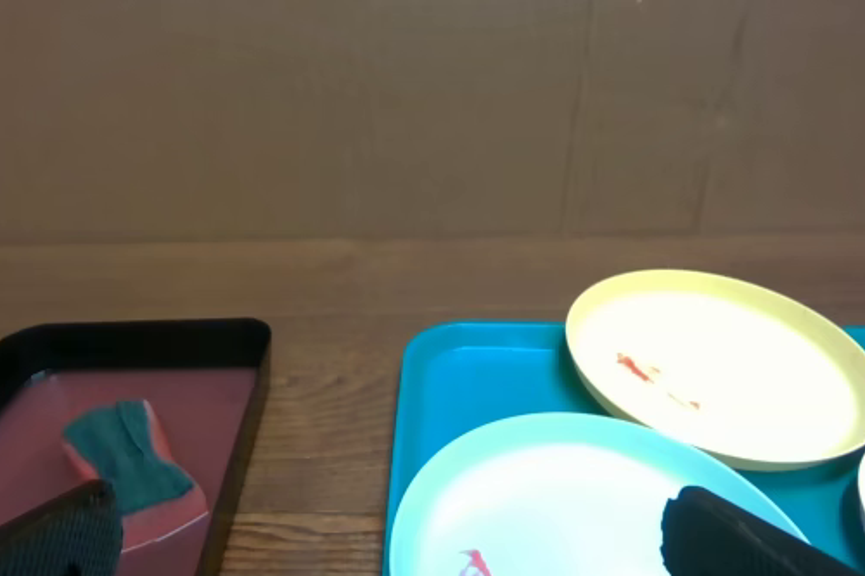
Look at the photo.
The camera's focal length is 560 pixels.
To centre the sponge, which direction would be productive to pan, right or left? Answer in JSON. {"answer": "left"}
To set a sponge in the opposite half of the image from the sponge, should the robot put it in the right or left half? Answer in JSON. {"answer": "right"}
